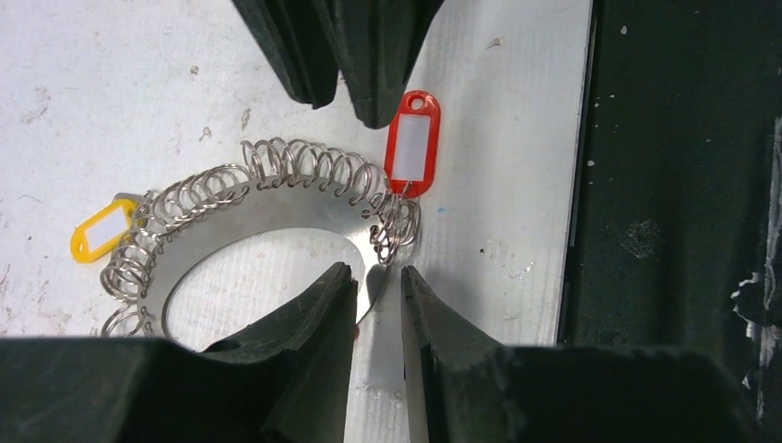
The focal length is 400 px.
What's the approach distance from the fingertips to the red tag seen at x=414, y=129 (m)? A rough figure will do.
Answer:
0.06 m more.
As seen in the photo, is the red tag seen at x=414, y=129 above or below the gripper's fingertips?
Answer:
The red tag seen at x=414, y=129 appears above the gripper's fingertips in the photo.
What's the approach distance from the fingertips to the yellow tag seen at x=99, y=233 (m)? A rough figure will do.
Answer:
0.05 m more.
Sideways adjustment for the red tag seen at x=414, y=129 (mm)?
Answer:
Something like 16 mm right.
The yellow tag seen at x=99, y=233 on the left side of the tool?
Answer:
Yes
